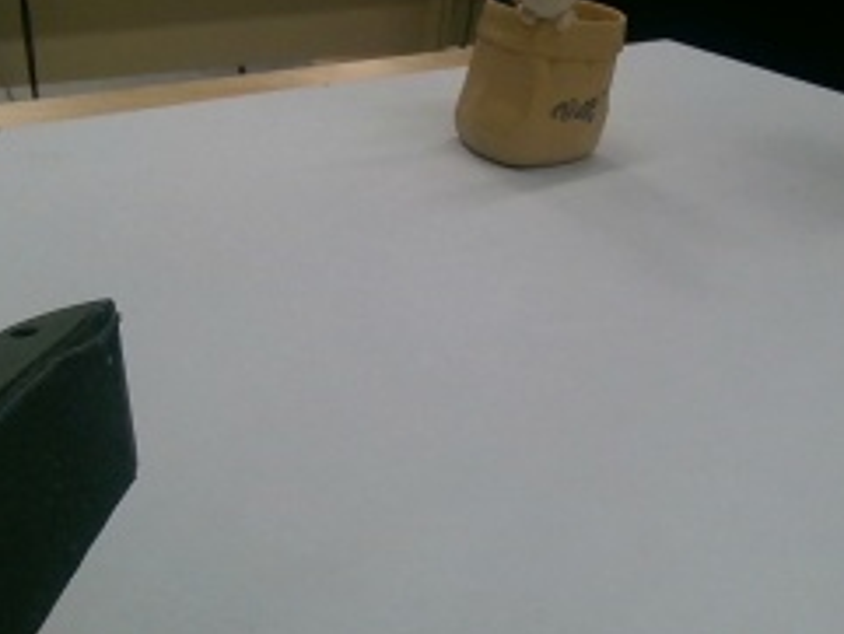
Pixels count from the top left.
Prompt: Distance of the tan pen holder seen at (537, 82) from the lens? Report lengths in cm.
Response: Somewhere near 38.7 cm.

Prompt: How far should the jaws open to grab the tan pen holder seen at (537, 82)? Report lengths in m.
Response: Roughly 0.075 m.

